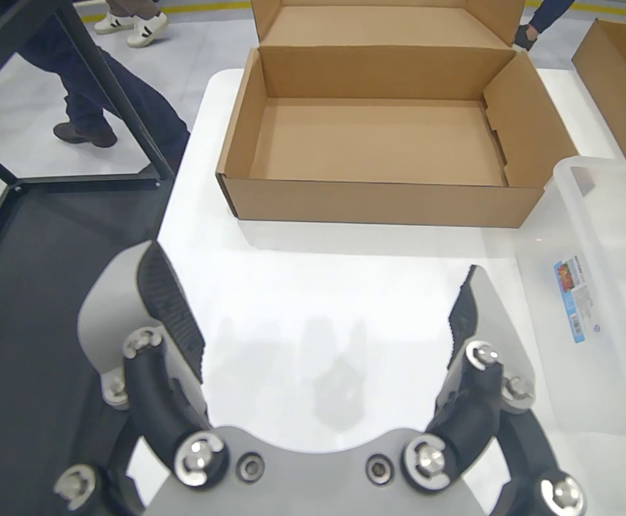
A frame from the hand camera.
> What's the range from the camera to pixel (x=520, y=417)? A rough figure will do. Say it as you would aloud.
Eight centimetres.
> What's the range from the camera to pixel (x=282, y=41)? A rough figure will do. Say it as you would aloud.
Thirty-eight centimetres.
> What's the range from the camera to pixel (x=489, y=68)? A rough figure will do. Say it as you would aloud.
Thirty-eight centimetres.
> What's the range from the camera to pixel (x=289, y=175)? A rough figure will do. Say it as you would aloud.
Thirty-five centimetres.
